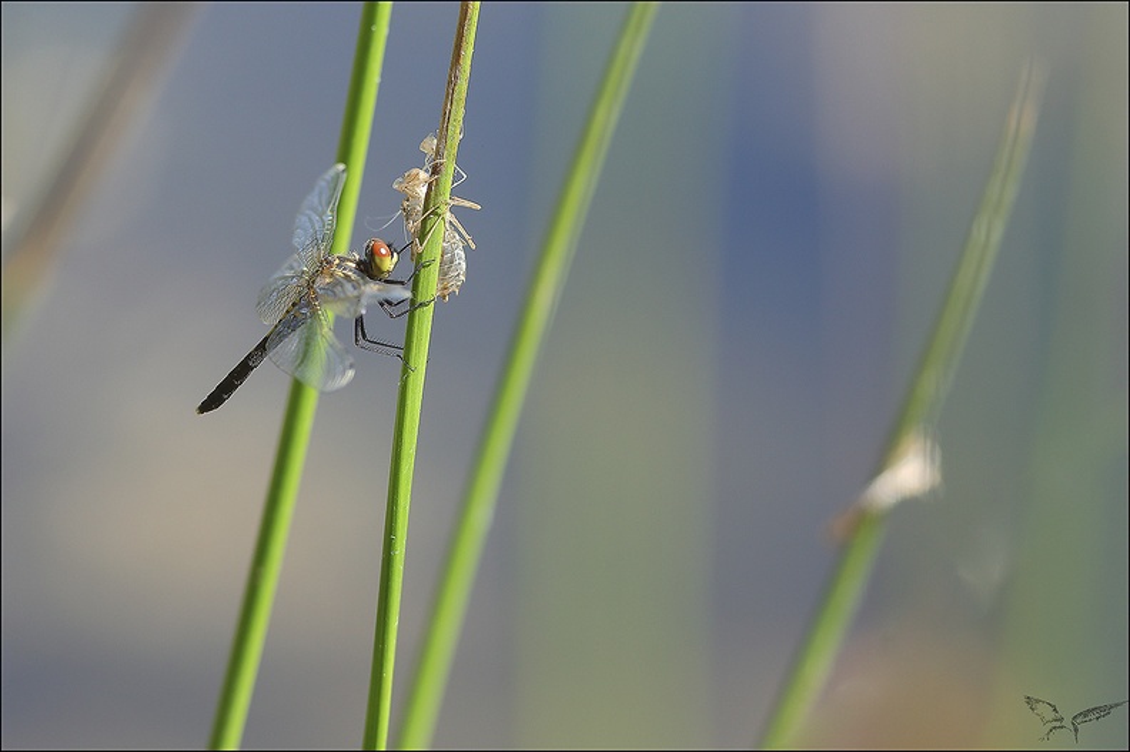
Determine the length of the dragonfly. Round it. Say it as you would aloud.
Four centimetres.

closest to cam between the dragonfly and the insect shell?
The insect shell.

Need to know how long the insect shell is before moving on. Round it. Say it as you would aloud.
Two centimetres.

